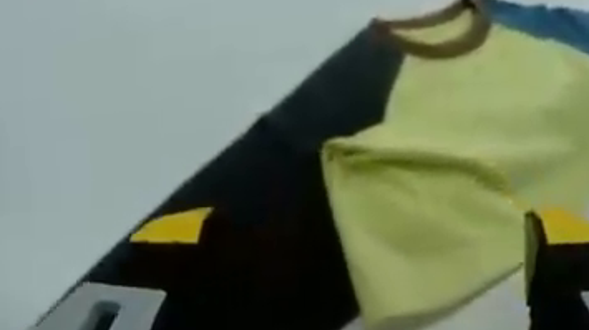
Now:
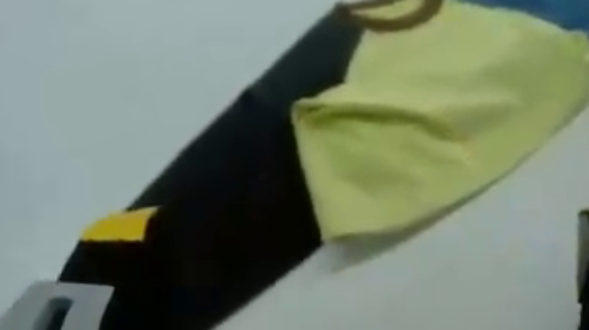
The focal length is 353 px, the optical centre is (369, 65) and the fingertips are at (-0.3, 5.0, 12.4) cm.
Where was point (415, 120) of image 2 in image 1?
[465, 169]
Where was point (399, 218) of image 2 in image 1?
[446, 293]
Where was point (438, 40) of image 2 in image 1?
[487, 73]
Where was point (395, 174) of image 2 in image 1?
[443, 237]
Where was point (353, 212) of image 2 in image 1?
[396, 286]
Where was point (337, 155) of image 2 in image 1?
[376, 211]
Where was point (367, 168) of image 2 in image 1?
[411, 229]
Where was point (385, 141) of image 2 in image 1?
[432, 195]
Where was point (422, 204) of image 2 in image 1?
[471, 275]
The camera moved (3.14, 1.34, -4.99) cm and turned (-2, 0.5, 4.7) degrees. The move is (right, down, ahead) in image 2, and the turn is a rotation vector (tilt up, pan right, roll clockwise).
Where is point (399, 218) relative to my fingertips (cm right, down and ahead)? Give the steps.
Same point in image 1: (446, 293)
Lens distortion: too large to triangulate
Estimated depth ≈ 21.3 cm
Right of the camera ≈ 1.9 cm
Down from the camera ≈ 9.9 cm
Offset = (right, down, depth) − fingertips = (1.9, 9.9, 21.3) − (-0.3, 5.0, 12.4) = (2.2, 4.9, 8.9) cm
If I closed now, would that point be between the fingertips? no
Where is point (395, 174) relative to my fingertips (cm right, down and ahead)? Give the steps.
Same point in image 1: (443, 237)
Lens distortion: too large to triangulate
Estimated depth ≈ 24.0 cm
Right of the camera ≈ 1.8 cm
Down from the camera ≈ 7.7 cm
Offset = (right, down, depth) − fingertips = (1.8, 7.7, 24.0) − (-0.3, 5.0, 12.4) = (2.1, 2.7, 11.6) cm
If I closed now, would that point be between the fingertips? no
